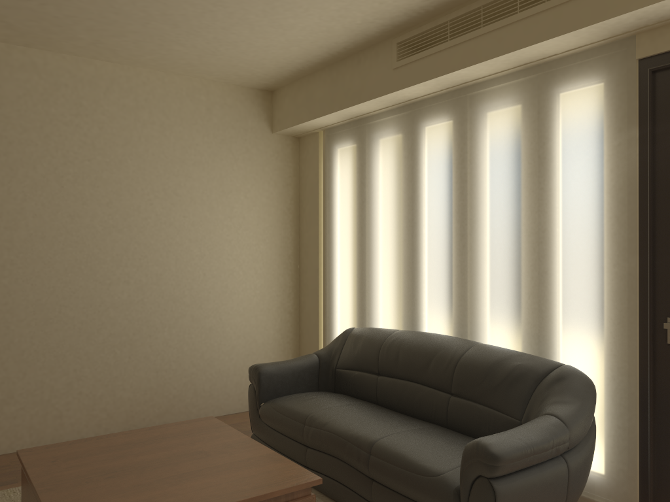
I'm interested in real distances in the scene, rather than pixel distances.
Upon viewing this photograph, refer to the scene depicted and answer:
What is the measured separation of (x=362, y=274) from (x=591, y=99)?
7.48 ft

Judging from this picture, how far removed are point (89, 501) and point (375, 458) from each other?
1416 millimetres

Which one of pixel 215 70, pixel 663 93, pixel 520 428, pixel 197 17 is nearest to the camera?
pixel 520 428

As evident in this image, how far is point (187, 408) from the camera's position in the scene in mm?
5033

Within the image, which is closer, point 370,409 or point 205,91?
point 370,409

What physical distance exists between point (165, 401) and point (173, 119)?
2.40 metres

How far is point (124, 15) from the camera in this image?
12.3 ft

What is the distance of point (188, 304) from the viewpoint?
5.04 m

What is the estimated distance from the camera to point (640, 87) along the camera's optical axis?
2.99m

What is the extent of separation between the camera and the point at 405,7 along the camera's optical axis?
143 inches

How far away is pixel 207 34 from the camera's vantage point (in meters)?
4.06

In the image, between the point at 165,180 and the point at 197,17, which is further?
the point at 165,180

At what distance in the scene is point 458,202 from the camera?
13.0 ft

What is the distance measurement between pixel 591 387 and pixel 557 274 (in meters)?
0.68

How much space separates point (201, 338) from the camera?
511 centimetres

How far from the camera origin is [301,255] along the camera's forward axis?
5662 mm

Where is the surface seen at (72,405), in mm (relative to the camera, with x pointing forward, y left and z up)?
(4501, 2033, -1200)

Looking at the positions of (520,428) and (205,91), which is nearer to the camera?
(520,428)

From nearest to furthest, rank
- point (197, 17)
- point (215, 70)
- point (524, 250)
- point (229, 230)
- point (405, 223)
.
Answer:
point (524, 250) < point (197, 17) < point (405, 223) < point (215, 70) < point (229, 230)

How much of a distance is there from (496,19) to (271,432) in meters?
3.00

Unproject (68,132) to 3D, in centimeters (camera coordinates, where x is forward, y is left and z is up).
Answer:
(448, 206, 92)

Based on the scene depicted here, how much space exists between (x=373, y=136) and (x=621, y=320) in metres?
2.43

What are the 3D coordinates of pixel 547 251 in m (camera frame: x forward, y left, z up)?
(3.41, -1.25, -0.01)
